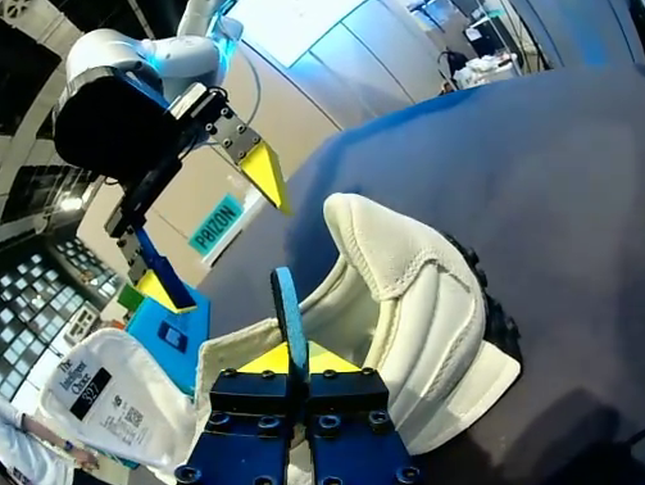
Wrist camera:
Q1. distance from camera to the point at (423, 321) in millimeters? A rough figure will do.
A1. Estimated at 89 mm.

Q2. distance from camera to the point at (204, 232) in millimeters? A rough figure will do.
A2. Estimated at 1663 mm.

Q3. distance from camera to the point at (508, 244) in millimeters? A rough figure will do.
A3. Estimated at 163 mm.

Q4. distance from camera to the point at (360, 220) in millimeters? A rough figure will do.
A4. Estimated at 88 mm.

Q5. distance from camera to the point at (373, 64) in millimeters? A rough figure will do.
A5. Estimated at 2011 mm.

Q6. distance from camera to the point at (517, 240) in millimeters? A rough figure will do.
A6. Estimated at 158 mm.

